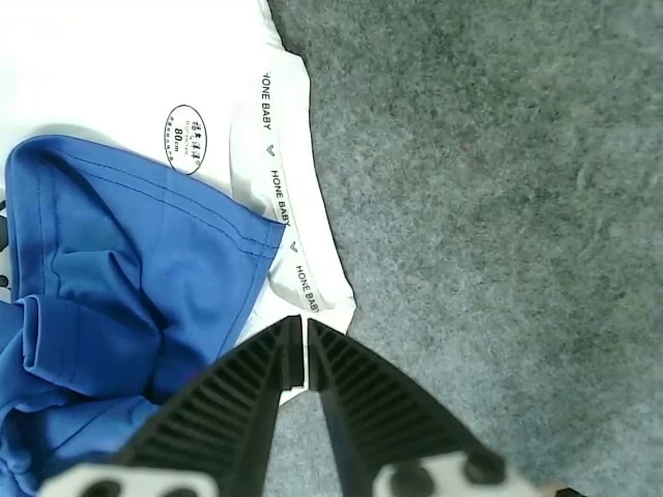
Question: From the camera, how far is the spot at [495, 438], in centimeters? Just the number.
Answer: 25.3

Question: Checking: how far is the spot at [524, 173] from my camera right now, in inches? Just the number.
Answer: 8.7

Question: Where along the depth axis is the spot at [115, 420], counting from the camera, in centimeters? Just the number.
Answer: 20.7

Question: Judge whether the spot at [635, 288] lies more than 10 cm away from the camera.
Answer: yes

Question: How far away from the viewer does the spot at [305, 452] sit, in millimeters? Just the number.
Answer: 266

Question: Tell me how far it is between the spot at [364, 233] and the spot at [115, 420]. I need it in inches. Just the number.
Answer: 5.6

